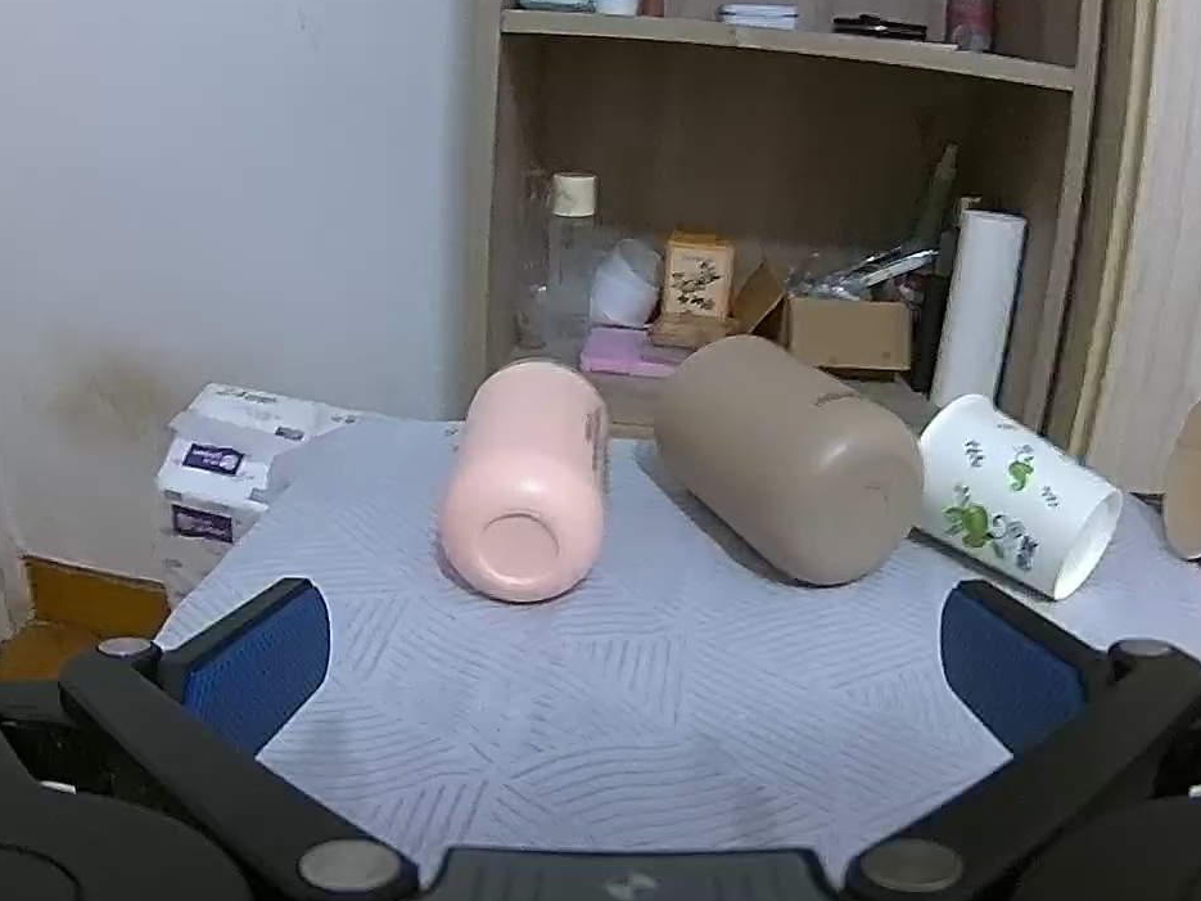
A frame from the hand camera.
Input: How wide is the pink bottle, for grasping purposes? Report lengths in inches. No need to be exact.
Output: 2 inches.
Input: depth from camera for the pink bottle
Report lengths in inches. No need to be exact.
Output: 13 inches.
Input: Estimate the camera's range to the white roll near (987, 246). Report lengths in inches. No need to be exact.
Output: 31 inches.
